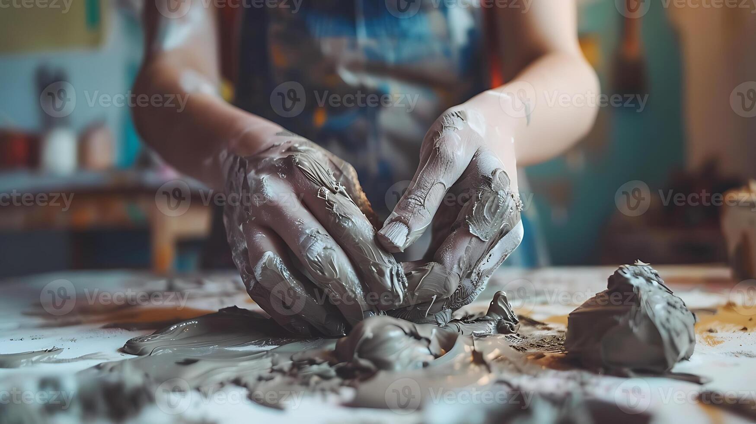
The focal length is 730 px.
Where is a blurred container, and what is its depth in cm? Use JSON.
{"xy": [97, 148], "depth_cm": 141.7}
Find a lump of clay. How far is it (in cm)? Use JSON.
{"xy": [633, 323], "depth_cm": 41.0}
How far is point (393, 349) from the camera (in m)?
0.415
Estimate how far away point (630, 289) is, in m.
0.426
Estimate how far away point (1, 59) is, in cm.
143.2
